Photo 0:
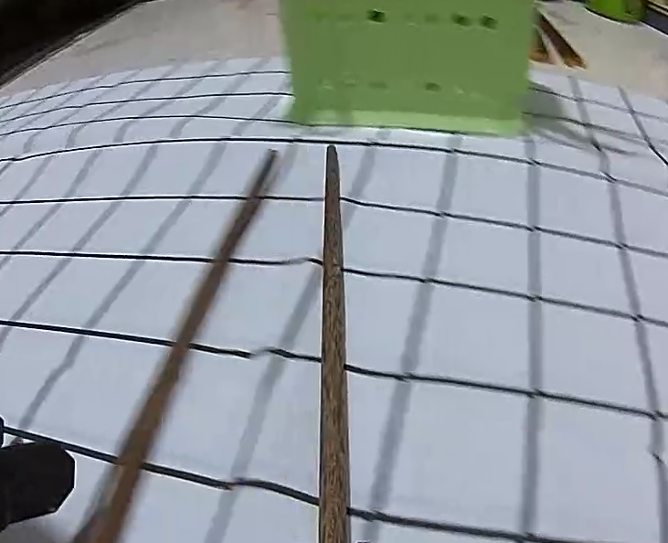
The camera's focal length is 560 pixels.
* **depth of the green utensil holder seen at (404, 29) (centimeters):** 27.8
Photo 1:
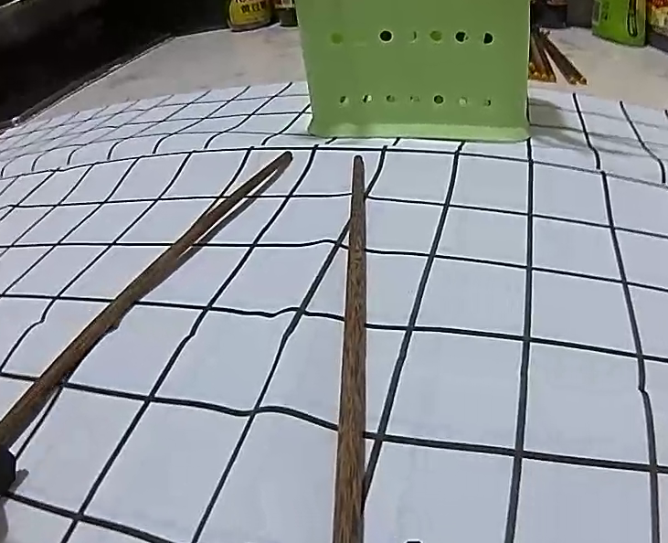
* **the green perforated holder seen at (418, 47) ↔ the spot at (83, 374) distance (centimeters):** 25.0
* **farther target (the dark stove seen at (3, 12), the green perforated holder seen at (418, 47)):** dark stove
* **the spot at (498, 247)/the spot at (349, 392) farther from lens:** spot at (498, 247)
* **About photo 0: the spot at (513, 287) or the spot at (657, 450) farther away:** spot at (513, 287)
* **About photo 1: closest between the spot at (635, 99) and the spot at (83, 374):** spot at (83, 374)
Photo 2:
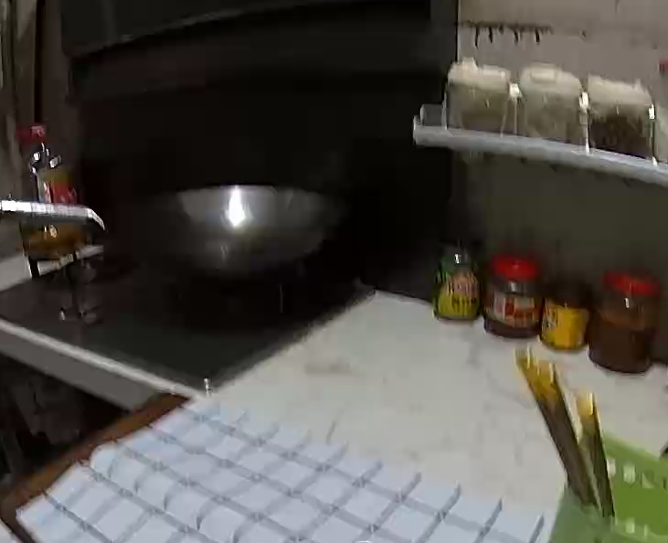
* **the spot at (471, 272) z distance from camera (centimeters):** 81.4
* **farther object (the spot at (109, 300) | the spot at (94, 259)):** spot at (94, 259)
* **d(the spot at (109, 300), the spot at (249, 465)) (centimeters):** 54.4
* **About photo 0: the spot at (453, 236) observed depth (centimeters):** 22.5
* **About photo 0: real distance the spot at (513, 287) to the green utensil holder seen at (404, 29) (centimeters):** 15.8
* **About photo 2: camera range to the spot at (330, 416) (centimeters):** 58.5
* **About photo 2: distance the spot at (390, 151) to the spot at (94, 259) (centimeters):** 62.6
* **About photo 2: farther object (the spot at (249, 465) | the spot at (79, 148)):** spot at (79, 148)
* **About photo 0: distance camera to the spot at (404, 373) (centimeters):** 16.8
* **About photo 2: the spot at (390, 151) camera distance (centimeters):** 87.1
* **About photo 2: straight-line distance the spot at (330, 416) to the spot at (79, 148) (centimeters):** 105.7
